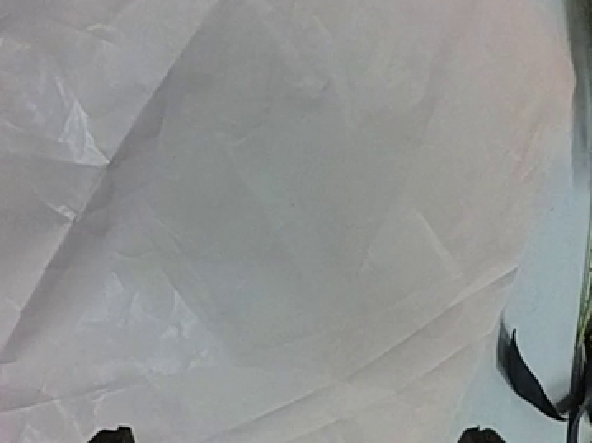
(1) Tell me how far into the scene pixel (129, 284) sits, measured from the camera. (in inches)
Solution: 8.0 in
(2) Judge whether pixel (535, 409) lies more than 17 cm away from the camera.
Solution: Yes
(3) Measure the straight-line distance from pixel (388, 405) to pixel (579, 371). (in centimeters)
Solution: 27.6 cm
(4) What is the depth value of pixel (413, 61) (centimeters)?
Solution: 28.6 cm
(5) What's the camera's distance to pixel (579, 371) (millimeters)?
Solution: 472 mm
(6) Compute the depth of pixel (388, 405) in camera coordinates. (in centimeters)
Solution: 30.2 cm
